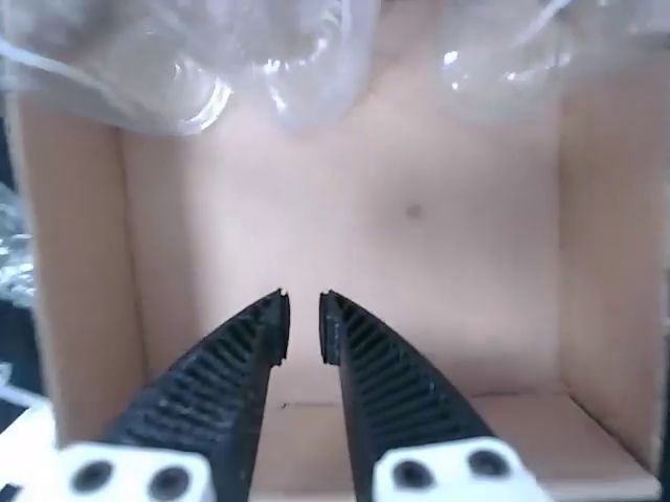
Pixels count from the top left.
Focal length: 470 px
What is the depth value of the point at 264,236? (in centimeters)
The depth is 17.8 cm.
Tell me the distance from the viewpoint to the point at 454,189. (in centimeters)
Maybe 17.1 cm.
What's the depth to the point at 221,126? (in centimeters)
17.1 cm from the camera.
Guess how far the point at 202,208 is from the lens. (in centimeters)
Its depth is about 17.8 cm.
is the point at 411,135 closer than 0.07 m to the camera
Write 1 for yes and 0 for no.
0
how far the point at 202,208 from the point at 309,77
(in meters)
Just about 0.061 m.
